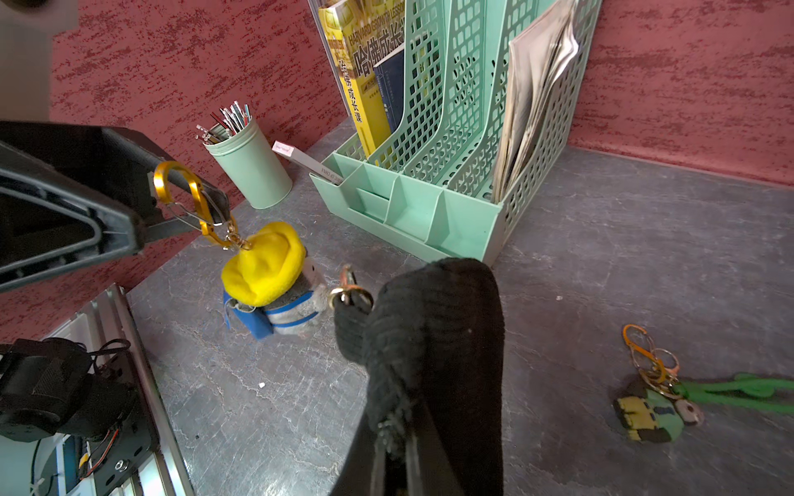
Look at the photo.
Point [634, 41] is 143 mm above the table.
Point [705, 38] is 146 mm above the table.
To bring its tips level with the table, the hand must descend 244 mm.
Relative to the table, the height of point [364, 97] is 154 mm.
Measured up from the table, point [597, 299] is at 0 mm.
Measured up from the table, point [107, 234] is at 292 mm.
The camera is 346 mm above the table.
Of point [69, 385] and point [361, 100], point [361, 100] is higher.
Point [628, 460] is 0 mm above the table.
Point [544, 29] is 231 mm above the table.
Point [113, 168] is 290 mm above the table.
